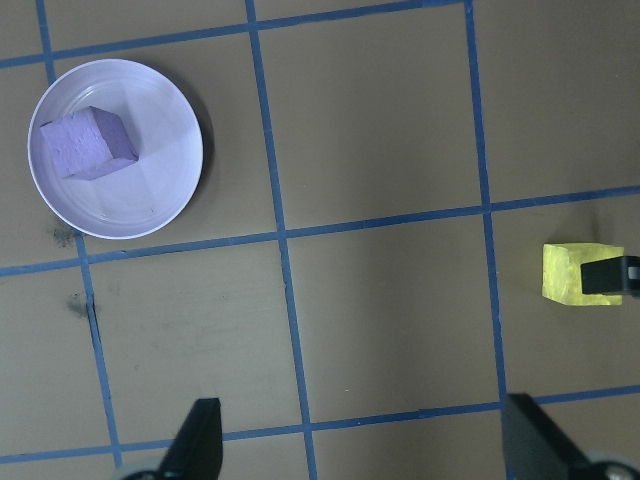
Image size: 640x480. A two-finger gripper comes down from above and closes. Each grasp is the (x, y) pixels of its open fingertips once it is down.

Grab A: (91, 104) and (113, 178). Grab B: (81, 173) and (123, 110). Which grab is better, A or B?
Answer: A

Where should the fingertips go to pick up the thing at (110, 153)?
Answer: [[70, 109], [110, 182]]

